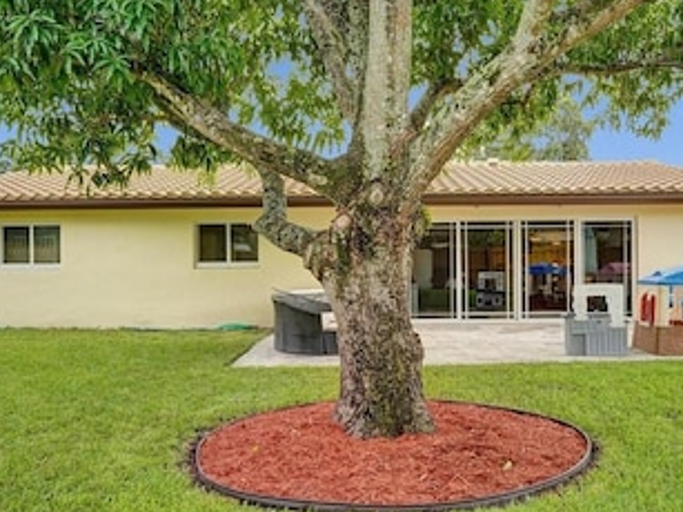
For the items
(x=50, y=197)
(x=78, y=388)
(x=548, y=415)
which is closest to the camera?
(x=548, y=415)

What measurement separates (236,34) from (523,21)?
11.4ft

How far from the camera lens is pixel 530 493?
172 inches

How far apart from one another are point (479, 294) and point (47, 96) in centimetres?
1159

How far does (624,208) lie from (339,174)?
10908 millimetres

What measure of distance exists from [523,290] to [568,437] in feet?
32.8

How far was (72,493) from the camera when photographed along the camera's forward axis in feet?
15.2

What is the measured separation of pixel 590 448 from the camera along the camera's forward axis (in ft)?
17.4

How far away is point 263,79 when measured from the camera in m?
8.20

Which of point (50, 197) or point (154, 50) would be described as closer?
point (154, 50)

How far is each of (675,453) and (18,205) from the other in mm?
13236

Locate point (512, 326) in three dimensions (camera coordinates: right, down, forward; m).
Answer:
(3.49, 1.42, 14.02)

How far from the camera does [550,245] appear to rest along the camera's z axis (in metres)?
15.2

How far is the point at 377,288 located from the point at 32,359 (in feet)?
23.3

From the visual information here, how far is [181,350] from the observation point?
1121 centimetres

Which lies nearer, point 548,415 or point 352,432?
point 352,432

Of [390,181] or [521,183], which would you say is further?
[521,183]

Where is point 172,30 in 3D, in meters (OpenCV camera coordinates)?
(-1.11, -1.50, 4.77)

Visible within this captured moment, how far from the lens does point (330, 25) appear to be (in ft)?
21.9

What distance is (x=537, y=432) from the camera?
5625 mm

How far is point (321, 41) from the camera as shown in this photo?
6.66 m

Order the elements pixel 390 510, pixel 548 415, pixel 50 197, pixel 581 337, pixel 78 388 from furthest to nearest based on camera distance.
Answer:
pixel 50 197, pixel 581 337, pixel 78 388, pixel 548 415, pixel 390 510

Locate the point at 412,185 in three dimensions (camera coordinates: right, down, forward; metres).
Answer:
(0.52, -0.50, 5.05)
